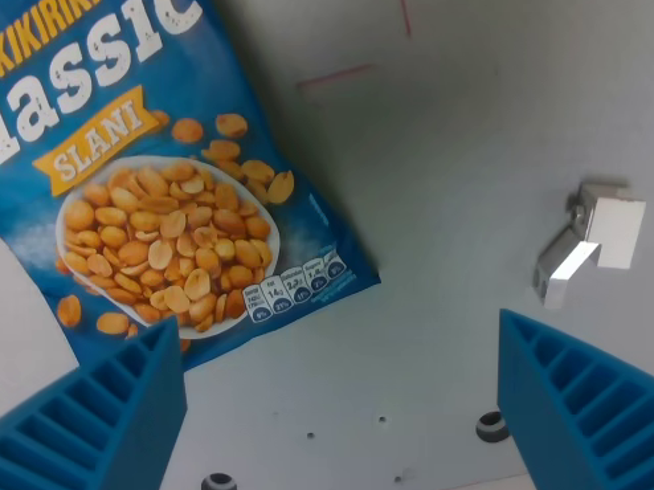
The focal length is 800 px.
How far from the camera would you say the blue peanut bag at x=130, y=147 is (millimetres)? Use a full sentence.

From the viewpoint of this photo, the blue peanut bag at x=130, y=147 is 251mm away.

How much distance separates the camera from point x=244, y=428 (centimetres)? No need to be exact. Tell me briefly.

In camera coordinates, point x=244, y=428 has a depth of 31cm.

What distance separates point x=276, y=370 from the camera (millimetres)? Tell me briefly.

In this image, the depth of point x=276, y=370 is roughly 300mm.

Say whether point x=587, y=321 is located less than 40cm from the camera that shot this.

yes

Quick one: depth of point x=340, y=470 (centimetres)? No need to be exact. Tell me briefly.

Point x=340, y=470 sits 32cm from the camera.

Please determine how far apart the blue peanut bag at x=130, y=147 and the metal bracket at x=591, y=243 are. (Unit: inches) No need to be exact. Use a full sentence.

The distance of the blue peanut bag at x=130, y=147 from the metal bracket at x=591, y=243 is about 6in.

